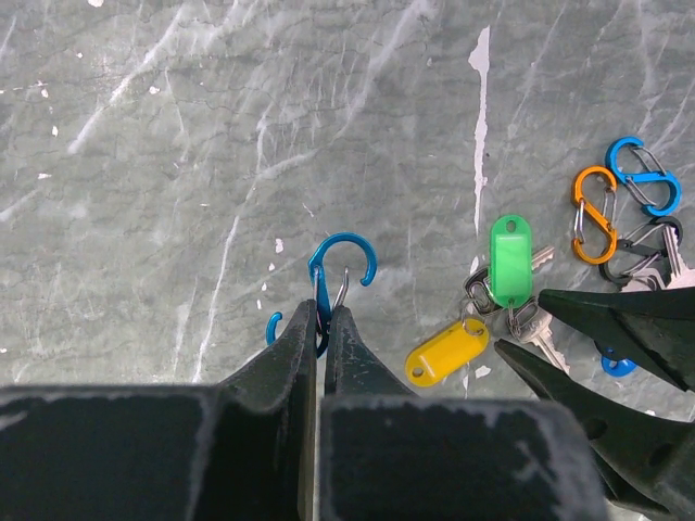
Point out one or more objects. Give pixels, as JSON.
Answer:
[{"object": "blue S-shaped carabiner keyring", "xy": [342, 264]}]

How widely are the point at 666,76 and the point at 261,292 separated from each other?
24.0 cm

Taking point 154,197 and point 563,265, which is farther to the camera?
point 563,265

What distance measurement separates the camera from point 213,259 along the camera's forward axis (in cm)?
20.4

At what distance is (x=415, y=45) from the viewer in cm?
20.3

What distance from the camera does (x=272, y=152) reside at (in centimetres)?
20.1

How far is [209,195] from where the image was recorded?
0.656 ft

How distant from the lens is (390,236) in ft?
0.70

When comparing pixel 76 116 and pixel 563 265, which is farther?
pixel 563 265

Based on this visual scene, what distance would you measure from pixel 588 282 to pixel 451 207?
91 millimetres

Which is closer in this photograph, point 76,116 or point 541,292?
point 76,116

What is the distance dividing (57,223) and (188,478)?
20.1 cm

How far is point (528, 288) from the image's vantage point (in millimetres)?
223

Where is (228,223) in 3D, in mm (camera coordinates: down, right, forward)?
(-19, -56, 203)

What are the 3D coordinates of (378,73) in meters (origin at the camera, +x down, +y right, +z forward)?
(-0.091, 0.015, 0.202)

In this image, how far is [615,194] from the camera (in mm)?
219

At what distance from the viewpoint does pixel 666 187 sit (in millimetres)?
230

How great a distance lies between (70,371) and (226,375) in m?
0.07
